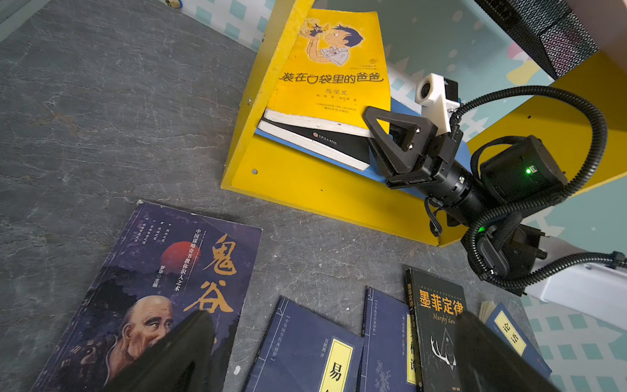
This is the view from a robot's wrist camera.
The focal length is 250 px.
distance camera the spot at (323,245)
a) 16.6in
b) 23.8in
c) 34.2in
a

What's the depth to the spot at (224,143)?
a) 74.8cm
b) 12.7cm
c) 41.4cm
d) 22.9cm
c

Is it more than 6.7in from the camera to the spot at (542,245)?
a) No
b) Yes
b

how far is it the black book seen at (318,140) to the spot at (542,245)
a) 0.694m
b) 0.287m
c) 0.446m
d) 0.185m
b

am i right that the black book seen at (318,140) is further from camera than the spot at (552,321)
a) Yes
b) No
b

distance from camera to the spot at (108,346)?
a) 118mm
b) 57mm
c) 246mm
c

